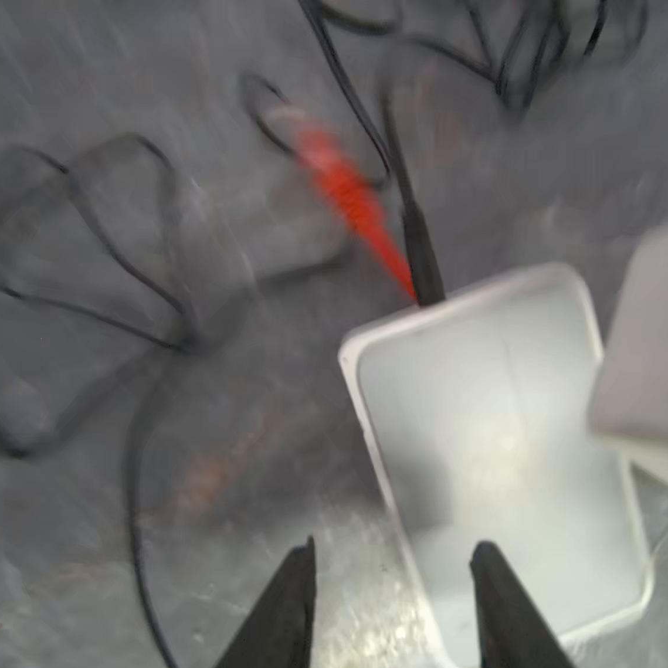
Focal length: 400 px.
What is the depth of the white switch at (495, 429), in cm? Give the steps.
Physical size ~ 9.5 cm
Edge pixels: (454, 295), (562, 642)
Apparent size = sqrt((562 - 454)**2 + (642 - 295)**2) = 363 px
Depth = focal length * physical size / apparent size = 400 * 9.5 / 363 = 10.5 cm
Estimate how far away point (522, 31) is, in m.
0.11
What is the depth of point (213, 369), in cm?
10.1
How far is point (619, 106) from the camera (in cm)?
10.9
